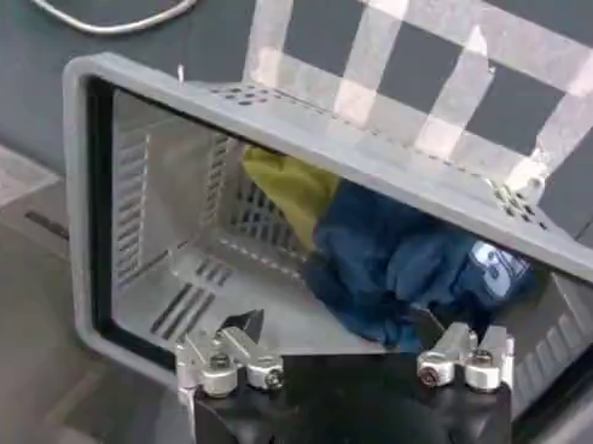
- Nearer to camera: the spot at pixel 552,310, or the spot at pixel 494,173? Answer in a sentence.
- In this photo, of the spot at pixel 552,310 and the spot at pixel 494,173, the one closer to the camera is the spot at pixel 552,310.
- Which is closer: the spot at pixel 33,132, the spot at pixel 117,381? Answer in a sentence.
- The nearer to the camera, of the spot at pixel 33,132 and the spot at pixel 117,381, is the spot at pixel 117,381.
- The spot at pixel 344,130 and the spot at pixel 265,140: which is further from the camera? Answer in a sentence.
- In this photo, of the spot at pixel 344,130 and the spot at pixel 265,140, the more distant one is the spot at pixel 344,130.
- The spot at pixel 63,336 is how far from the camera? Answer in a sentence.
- The camera is separated from the spot at pixel 63,336 by 17.3 inches.
